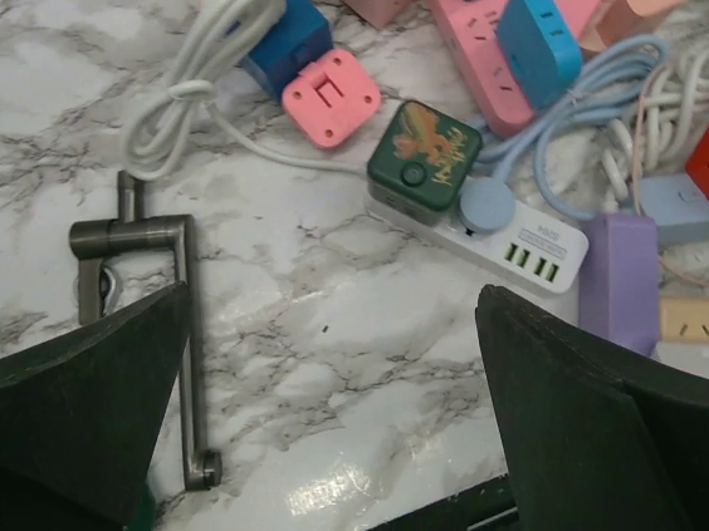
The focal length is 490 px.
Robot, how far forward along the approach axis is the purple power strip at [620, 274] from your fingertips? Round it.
10 centimeters.
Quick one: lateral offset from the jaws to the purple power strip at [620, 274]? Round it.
Right by 17 centimeters.
